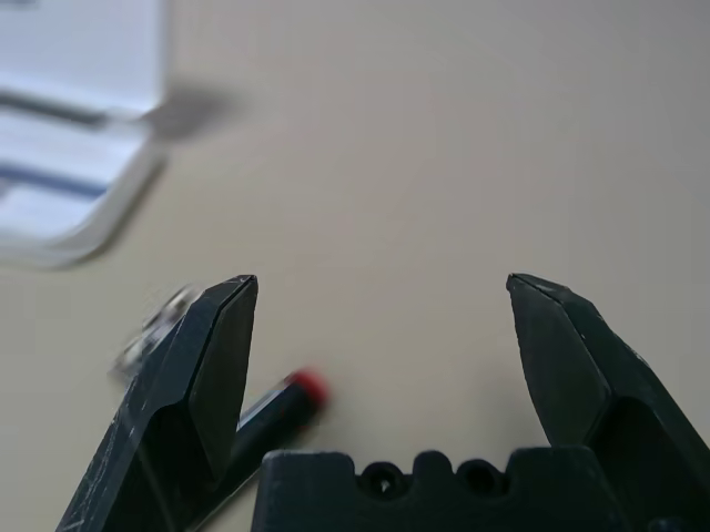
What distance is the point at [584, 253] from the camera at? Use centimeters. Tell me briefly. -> Roughly 23.9 centimeters.
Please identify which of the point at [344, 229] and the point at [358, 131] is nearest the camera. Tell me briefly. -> It looks like the point at [344, 229] is nearer.
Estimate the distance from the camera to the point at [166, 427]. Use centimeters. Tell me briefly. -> Looks like 7.4 centimeters.
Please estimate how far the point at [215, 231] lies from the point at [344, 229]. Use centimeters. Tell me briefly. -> approx 6.4 centimeters
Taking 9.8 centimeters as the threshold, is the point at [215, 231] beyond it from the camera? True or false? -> True
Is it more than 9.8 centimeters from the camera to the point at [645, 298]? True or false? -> True
